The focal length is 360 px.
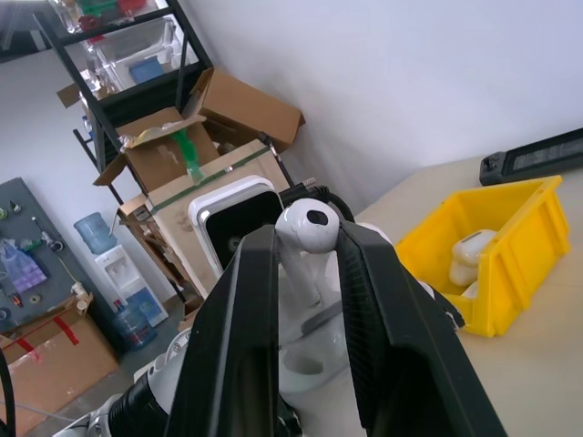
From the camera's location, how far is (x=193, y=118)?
1109mm

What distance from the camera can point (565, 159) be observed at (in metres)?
0.53

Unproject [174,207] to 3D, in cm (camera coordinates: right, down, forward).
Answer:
(-33.4, -3.1, 106.9)

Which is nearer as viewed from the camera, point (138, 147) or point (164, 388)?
point (164, 388)

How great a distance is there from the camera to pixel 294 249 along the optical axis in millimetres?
102

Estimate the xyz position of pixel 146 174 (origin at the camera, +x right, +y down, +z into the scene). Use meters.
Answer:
(-0.423, -0.130, 1.077)

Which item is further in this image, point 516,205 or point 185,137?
point 185,137

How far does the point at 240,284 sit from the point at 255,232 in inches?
1.04

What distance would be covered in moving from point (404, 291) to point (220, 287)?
35 millimetres

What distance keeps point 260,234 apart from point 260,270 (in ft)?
0.07

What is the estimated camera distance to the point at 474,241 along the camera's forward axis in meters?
0.39

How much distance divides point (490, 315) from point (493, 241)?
64 millimetres

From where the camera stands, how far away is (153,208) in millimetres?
1044

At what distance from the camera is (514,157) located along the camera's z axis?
60.9cm

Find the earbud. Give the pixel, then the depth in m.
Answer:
[309,225], 0.096 m

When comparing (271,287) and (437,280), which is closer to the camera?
(271,287)

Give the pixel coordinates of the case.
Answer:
[305, 365]

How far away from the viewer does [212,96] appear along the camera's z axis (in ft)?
3.63

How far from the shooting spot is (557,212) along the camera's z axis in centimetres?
35.5
